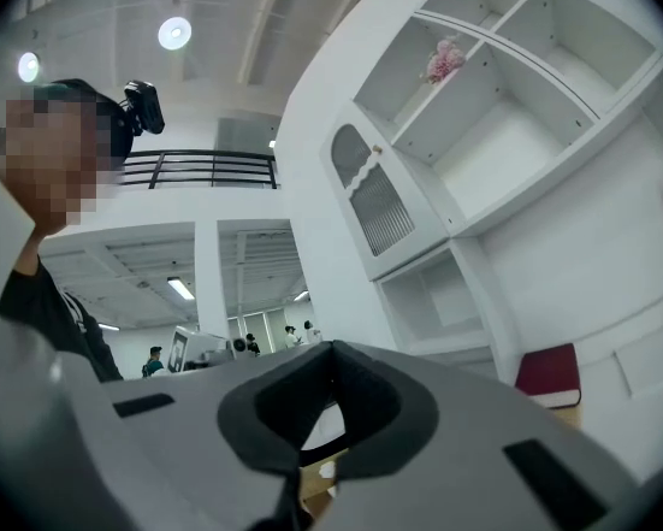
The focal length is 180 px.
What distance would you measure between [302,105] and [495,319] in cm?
213.1

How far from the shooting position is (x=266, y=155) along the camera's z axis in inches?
93.26

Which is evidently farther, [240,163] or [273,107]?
[273,107]

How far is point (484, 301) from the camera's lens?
1.083 ft

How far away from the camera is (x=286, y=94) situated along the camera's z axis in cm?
275.1

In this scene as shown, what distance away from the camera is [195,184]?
6.007 feet

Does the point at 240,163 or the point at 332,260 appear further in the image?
the point at 240,163

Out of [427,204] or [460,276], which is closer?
[427,204]

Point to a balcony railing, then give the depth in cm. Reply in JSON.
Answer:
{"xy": [208, 167], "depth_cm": 196.5}

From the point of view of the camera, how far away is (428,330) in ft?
1.951

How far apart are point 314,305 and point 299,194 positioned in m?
1.056

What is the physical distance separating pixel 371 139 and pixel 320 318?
4.567 feet

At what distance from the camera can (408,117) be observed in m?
0.593

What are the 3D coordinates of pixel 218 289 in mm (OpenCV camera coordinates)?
(-927, 207, 1354)

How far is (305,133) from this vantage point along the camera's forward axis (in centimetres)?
142.7

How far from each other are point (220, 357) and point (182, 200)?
6.641 ft

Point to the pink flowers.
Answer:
[444, 59]

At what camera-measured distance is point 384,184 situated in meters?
0.493

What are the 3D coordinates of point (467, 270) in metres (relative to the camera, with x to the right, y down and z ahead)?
(0.299, 0.014, 0.346)
